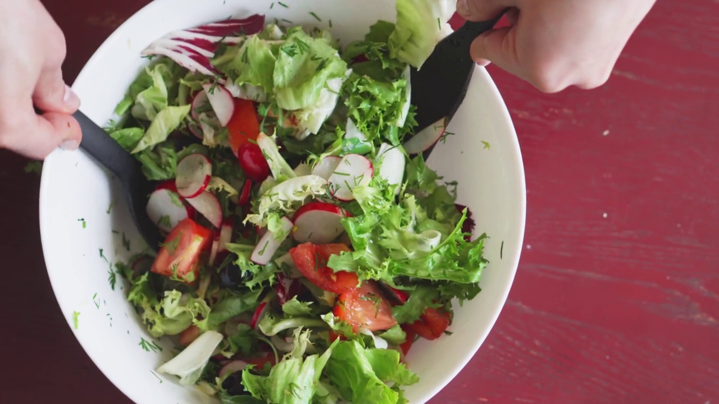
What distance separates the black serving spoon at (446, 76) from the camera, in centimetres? 41.0
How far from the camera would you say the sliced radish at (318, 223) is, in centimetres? 41.2
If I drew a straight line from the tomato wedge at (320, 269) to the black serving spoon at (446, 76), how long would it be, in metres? 0.132
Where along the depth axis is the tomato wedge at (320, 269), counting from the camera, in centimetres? 40.2
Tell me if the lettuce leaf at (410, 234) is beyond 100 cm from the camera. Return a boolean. False
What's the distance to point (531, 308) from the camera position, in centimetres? 46.7
